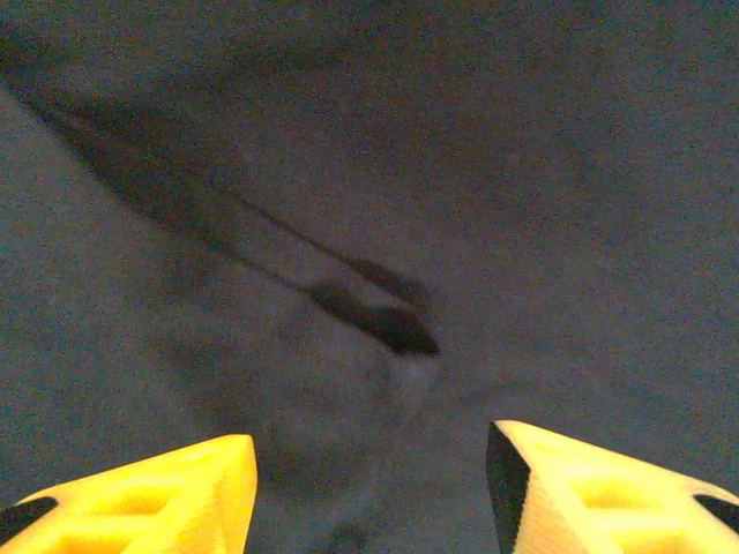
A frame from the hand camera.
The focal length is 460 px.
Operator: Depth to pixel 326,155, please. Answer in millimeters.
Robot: ~125 millimeters.
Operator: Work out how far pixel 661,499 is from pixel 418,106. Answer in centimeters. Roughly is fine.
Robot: ~10 centimeters.
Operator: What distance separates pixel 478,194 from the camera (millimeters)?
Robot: ~126 millimeters.
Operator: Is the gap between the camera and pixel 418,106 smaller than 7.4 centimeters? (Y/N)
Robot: N.
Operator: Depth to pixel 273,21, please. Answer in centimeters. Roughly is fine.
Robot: ~12 centimeters.
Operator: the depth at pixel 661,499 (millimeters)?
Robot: ~62 millimeters.
